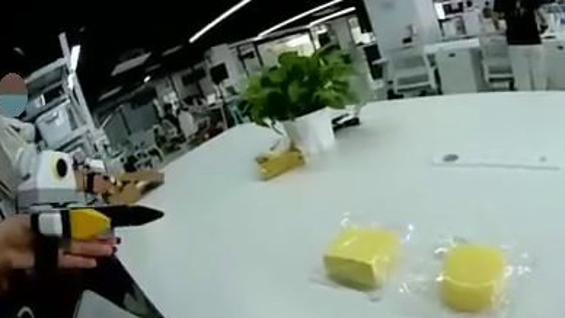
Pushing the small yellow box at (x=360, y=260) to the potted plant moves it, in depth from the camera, farther
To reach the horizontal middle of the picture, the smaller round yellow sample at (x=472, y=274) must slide left.
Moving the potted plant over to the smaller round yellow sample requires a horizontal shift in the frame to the right.
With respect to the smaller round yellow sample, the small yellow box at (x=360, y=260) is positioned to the left in the frame.
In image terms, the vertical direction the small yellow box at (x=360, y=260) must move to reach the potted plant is up.
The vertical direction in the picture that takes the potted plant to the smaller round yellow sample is down.
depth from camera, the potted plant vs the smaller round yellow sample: farther
